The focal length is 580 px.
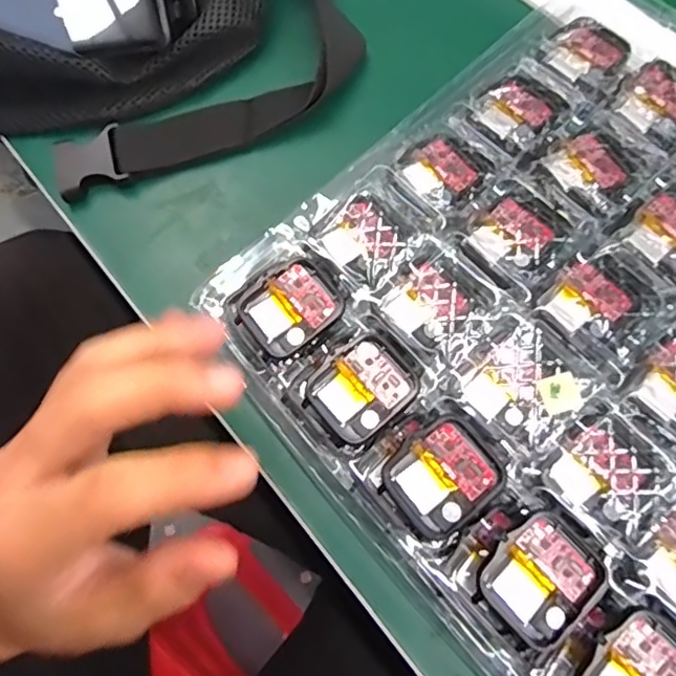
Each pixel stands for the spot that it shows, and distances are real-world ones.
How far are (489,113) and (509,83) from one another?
2.0 cm

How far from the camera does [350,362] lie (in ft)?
0.864

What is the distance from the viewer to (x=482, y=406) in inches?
10.56

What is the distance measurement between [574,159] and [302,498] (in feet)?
0.704

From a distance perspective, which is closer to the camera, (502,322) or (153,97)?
(502,322)

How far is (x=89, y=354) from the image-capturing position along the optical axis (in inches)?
7.88

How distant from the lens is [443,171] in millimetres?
304

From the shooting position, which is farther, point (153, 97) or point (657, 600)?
point (153, 97)

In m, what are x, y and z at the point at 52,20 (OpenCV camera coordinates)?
(-0.168, -0.187, 0.320)

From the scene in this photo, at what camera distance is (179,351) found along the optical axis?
0.643ft

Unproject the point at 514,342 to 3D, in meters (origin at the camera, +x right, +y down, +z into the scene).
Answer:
(0.078, 0.001, 0.266)

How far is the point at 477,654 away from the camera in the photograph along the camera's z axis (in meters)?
0.243

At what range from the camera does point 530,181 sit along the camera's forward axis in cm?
28.6

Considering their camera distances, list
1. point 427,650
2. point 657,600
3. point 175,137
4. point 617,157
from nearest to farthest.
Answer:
point 657,600
point 427,650
point 617,157
point 175,137

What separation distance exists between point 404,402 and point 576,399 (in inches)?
2.88

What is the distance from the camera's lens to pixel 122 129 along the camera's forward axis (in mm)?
327

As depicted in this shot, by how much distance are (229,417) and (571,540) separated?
157mm

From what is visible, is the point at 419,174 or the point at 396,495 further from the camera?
the point at 419,174

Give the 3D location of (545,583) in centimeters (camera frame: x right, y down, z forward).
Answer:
(8.0, 9.4, 24.1)

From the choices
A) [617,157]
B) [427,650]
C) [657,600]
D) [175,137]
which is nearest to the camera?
[657,600]

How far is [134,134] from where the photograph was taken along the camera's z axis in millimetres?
327

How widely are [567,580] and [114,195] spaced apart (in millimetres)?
293

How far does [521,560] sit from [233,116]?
0.885ft
